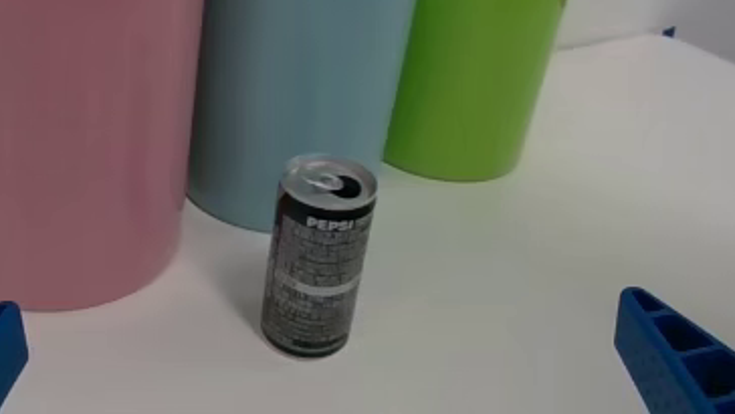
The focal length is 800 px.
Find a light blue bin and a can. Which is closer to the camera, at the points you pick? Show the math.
Light blue bin: at (309, 3), depth ≈ 47.2 cm
Can: at (322, 223), depth ≈ 40.0 cm
Compare the depths: 40.0 < 47.2
Closer to the camera: can
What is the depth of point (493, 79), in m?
0.601
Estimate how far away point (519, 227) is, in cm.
59.1
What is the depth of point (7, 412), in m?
0.383
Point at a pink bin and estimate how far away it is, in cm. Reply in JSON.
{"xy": [57, 47], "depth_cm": 37.8}
